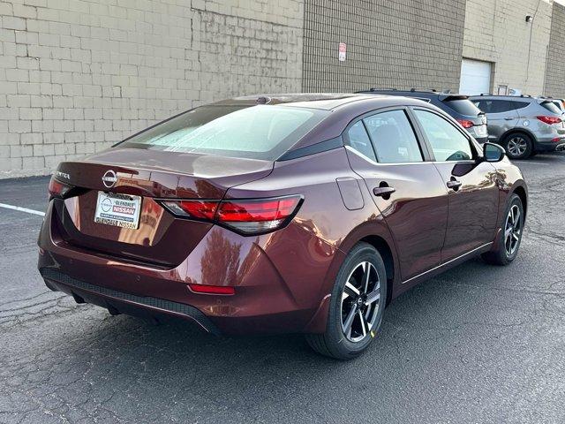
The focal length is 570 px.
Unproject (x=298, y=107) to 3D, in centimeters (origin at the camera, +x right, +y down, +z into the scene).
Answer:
(11, -72, 394)

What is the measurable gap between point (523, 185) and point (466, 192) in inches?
59.0

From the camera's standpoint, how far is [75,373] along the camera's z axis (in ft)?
10.8

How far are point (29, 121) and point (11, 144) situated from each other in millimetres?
524

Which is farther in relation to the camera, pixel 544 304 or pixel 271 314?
pixel 544 304

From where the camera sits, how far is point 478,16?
24.5m

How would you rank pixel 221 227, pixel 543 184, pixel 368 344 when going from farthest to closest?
pixel 543 184, pixel 368 344, pixel 221 227

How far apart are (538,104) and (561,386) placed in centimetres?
1378

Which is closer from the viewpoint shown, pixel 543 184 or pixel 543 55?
pixel 543 184

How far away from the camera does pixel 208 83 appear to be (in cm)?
1310

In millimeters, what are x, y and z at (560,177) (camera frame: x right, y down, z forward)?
(6029, -738, 12383)

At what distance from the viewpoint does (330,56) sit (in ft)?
54.4

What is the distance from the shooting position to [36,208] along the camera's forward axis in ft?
25.1

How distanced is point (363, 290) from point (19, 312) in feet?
8.25

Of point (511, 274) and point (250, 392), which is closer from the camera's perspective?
point (250, 392)

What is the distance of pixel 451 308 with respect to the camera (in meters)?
4.53

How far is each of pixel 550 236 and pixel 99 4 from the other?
877 cm

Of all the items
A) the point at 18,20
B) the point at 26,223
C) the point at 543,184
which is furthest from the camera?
the point at 543,184

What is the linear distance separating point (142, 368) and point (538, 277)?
3831 mm

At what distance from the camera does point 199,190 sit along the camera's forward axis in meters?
2.87

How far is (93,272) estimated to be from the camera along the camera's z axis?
3141 mm

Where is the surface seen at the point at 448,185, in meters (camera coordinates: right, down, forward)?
(1.28, -0.20, 4.38)

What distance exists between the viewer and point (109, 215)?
3119mm
